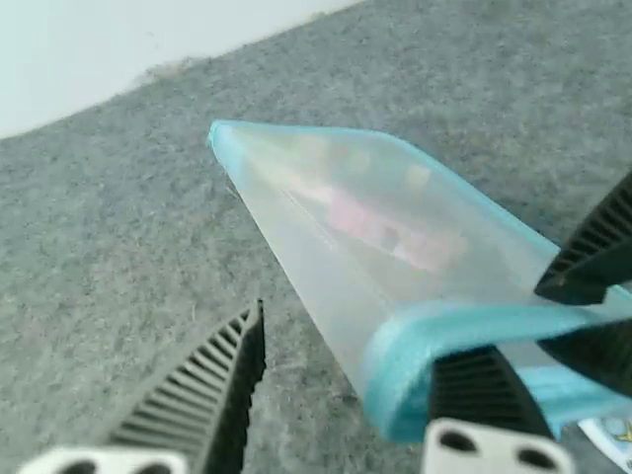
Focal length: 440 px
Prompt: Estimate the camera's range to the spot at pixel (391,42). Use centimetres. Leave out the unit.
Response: 33.8

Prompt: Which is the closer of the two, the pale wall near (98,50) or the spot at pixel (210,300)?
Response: spot at pixel (210,300)

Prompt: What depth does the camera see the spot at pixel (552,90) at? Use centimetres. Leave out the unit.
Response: 27.2

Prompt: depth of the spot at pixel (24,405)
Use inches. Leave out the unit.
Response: 8.7

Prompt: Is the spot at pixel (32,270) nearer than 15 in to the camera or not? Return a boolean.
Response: True

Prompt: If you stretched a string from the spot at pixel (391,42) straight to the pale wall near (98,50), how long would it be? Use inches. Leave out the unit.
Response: 8.7

